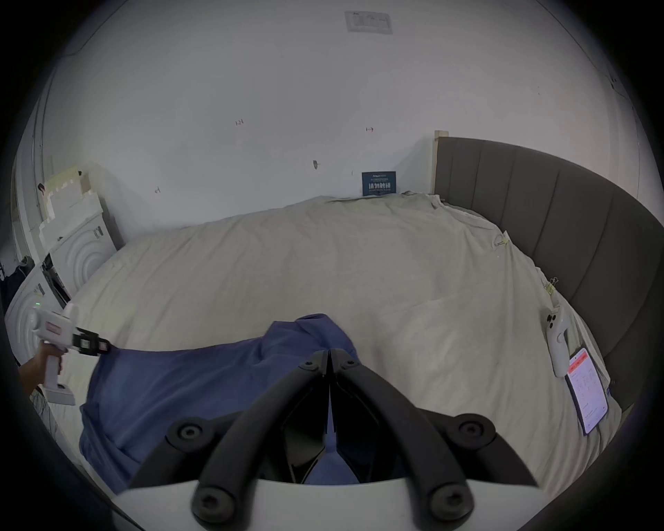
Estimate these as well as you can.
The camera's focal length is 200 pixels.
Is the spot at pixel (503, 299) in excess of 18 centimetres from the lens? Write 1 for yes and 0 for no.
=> 1
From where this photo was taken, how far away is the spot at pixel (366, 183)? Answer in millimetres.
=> It's 926 millimetres away.
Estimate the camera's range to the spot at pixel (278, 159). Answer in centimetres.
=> Roughly 83.7 centimetres.
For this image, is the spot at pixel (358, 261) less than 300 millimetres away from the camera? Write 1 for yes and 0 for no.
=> 0
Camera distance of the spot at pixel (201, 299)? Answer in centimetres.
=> 38.5 centimetres or so.
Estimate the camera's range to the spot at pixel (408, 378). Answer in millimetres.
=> It's 225 millimetres away.
